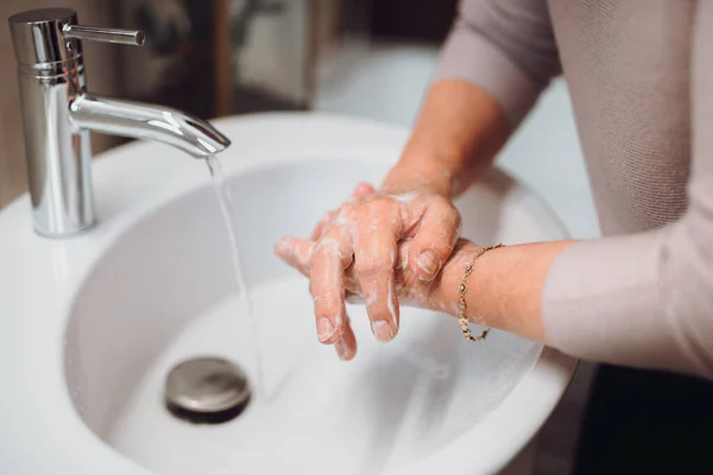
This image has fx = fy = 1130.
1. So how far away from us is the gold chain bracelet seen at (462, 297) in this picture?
775 millimeters
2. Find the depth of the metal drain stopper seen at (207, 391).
886 millimeters
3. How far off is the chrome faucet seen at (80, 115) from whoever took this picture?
826 millimeters
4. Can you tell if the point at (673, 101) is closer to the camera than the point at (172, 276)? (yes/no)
Yes
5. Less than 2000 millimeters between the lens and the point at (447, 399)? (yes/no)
Yes
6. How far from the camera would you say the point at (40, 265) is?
844 millimeters
